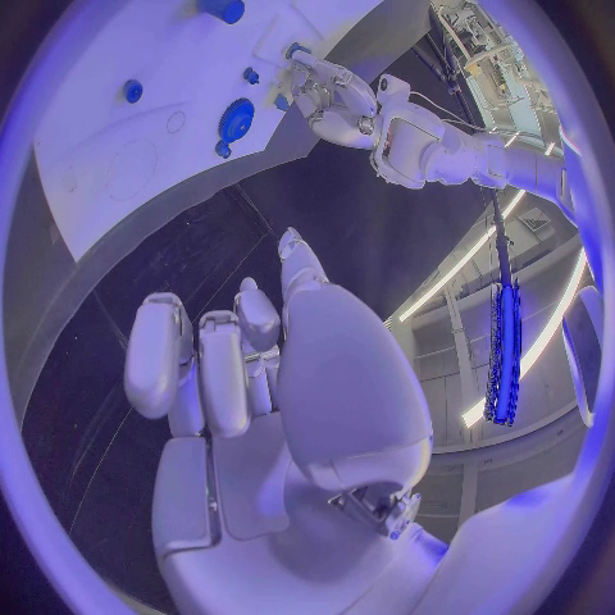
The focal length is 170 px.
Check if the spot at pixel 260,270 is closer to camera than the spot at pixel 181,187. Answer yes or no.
No.
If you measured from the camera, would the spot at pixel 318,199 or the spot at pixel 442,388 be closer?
The spot at pixel 318,199.
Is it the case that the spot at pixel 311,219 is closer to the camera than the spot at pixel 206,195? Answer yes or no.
No.
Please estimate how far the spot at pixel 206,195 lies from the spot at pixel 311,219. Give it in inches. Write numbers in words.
Twenty-nine inches.
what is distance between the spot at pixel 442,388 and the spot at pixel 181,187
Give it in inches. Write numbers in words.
One hundred twenty-nine inches.
